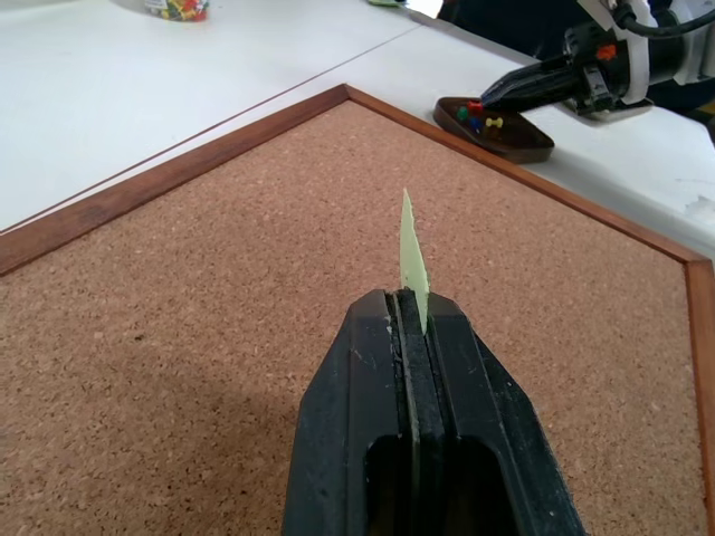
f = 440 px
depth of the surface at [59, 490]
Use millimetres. 118 mm
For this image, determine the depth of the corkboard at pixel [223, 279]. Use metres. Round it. 0.18 m
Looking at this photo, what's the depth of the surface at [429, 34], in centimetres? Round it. 57 cm
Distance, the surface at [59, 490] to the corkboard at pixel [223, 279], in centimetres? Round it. 9 cm
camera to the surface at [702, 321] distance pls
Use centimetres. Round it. 24 cm
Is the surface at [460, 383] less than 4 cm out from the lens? no
